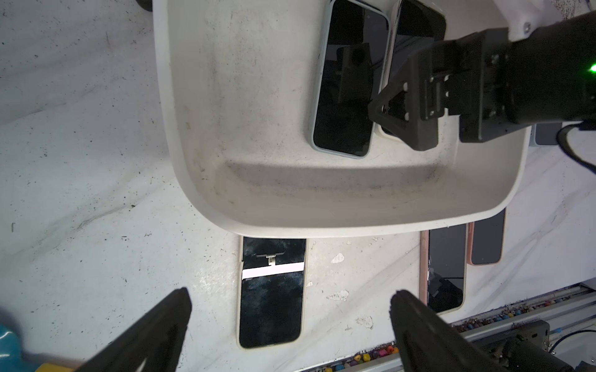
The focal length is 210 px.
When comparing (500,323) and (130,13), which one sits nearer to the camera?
(130,13)

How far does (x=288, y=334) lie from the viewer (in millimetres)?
244

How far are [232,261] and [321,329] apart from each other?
142mm

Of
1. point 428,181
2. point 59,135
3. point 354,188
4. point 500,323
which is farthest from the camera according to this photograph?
point 500,323

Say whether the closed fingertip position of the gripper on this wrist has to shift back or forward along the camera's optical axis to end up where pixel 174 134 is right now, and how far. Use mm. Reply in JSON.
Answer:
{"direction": "forward", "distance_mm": 38}

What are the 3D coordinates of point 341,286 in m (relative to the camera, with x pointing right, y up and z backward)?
(0.062, -0.124, -0.267)

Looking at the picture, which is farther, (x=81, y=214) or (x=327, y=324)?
(x=327, y=324)

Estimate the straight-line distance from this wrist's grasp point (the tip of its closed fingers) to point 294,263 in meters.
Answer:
0.149

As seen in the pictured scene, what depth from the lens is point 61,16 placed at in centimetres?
17.4

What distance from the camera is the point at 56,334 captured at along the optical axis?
0.187 meters

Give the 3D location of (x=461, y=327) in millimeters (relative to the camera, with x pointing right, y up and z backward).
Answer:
(276, -222, -343)

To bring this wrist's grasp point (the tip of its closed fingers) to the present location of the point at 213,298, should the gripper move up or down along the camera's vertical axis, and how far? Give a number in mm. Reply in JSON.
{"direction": "down", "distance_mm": 64}

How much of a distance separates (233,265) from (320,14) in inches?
10.98

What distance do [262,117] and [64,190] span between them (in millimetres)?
187

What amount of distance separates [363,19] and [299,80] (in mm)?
98

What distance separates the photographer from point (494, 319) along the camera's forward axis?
0.362 meters

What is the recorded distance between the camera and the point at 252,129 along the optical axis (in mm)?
222

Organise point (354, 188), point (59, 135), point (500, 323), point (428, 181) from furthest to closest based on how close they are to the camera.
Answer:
point (500, 323), point (428, 181), point (354, 188), point (59, 135)

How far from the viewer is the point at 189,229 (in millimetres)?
212

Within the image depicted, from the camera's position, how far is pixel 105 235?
192 mm

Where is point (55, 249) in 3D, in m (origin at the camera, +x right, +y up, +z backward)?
(-0.209, -0.054, -0.183)

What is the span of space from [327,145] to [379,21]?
0.491ft

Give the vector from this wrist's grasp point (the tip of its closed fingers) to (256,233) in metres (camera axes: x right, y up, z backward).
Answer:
(-0.027, 0.016, -0.055)

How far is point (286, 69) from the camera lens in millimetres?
227

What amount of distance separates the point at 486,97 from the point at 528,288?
44.7cm

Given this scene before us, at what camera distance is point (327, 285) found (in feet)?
0.856
